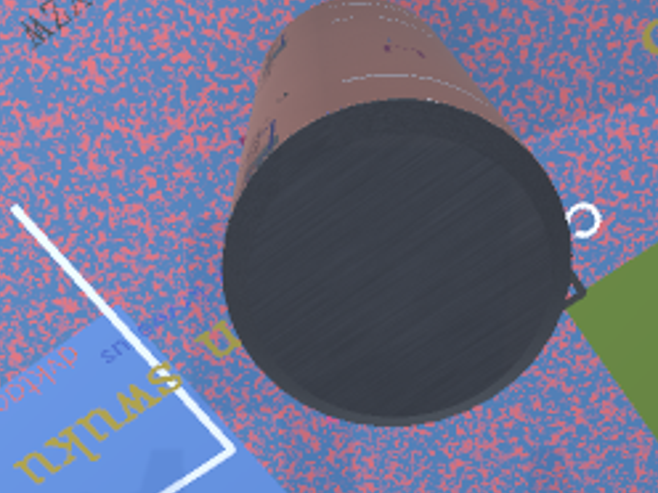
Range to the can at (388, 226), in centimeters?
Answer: 14.8 centimeters
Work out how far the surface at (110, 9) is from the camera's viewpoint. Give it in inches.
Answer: 10.5 inches
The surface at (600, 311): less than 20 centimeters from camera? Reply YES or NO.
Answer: NO
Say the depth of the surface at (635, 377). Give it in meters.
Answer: 0.308 meters
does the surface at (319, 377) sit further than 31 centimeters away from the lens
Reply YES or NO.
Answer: NO
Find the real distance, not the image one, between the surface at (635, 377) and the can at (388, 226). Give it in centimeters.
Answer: 18.6 centimeters
